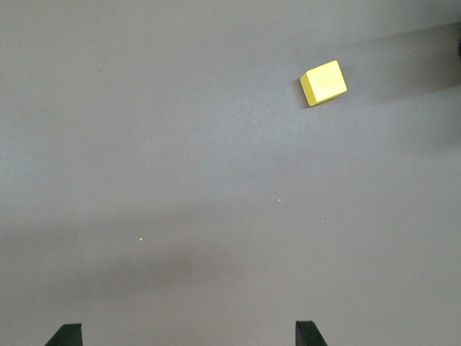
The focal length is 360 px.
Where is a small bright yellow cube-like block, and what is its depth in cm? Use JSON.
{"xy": [324, 83], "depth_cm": 54.5}
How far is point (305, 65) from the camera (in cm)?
58.6
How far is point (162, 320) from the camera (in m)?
0.639
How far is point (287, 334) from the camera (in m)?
0.636
